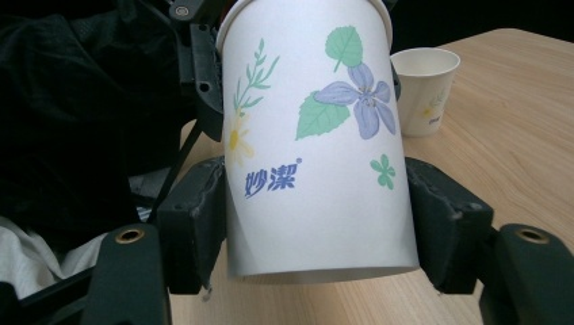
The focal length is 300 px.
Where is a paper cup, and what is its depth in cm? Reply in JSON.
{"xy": [320, 215], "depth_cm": 7.1}
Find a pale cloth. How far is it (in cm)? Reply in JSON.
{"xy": [33, 268], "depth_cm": 22.4}
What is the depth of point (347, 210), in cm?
7.1
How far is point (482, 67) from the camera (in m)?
0.431
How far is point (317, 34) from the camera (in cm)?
8.4
